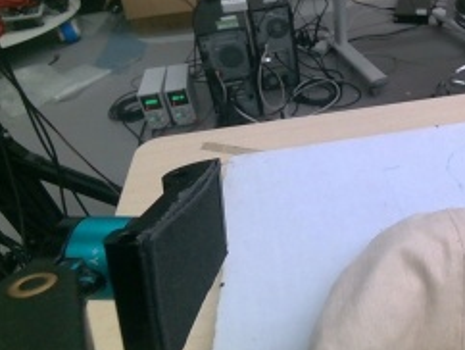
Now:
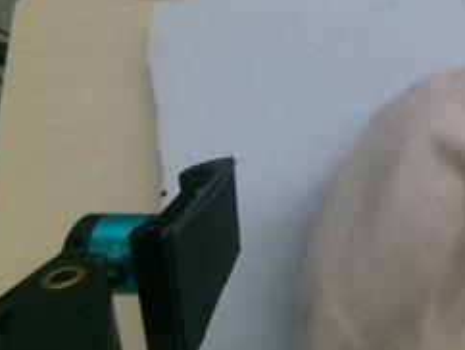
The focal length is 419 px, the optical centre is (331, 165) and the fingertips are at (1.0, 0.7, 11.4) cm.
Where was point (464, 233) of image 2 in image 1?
[420, 315]
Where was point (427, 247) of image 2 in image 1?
[392, 316]
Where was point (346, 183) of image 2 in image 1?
[346, 277]
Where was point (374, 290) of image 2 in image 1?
[353, 335]
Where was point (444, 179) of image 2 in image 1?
[408, 277]
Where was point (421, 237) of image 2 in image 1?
[388, 309]
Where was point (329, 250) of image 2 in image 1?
[329, 313]
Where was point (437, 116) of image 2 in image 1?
[407, 238]
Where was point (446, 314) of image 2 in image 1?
out of view
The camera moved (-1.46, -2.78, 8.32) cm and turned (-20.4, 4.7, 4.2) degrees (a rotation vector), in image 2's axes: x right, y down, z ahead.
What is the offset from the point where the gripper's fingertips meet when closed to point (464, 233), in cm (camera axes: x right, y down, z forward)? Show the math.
Same point in image 1: (420, 315)
Lens distortion: small
Corrected for the turn = (420, 315) rotated by (20.4, -4.7, -4.2) degrees = (385, 154)
Shift in x = 385 - 464 = -79 px
Pixels from centre = 385 - 331 = 54 px
Depth = (focal length * move right - pixels from centre * move ahead) / shift = (419 * (-1.46) - 54 * 8.32) / (-79) = (-611.74 - 449.28) / (-79) = -1061.02 / (-79) = 13.4 cm
Right of the camera = (x - centre x) * depth / focal length = (464 - 331) * 13.4 / 419 = 4.3 cm
Down from the camera = (y - centre y) * depth / focal length = (233 - 165) * 13.4 / 419 = 2.2 cm
From the fingertips = (right, down, depth) - fingertips = (4.3, 2.2, 13.4) - (1.0, 0.7, 11.4) = (3.3, 1.5, 2.0) cm
Would the fingertips close on that exact spot? no
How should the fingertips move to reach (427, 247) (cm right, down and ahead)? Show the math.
Same point in image 1: (392, 316)
Lens distortion: small
Corrected for the turn = (392, 316) rotated by (20.4, -4.7, -4.2) degrees = (359, 157)
Shift in y = 157 - 247 = -90 px
Pixels from centre = 157 - 165 = -8 px
Depth = (focal length * move down - pixels from centre * move ahead) / shift = (419 * (-2.78) - (-8) * 8.32) / (-90) = (-1164.82 - (-66.56)) / (-90) = -1098.26 / (-90) = 12.2 cm
Right of the camera = (x - centre x) * depth / focal length = (427 - 331) * 12.2 / 419 = 2.8 cm
Down from the camera = (y - centre y) * depth / focal length = (247 - 165) * 12.2 / 419 = 2.4 cm
From the fingertips = (right, down, depth) - fingertips = (2.8, 2.4, 12.2) - (1.0, 0.7, 11.4) = (1.8, 1.7, 0.8) cm
Would the fingertips close on that exact spot? maybe
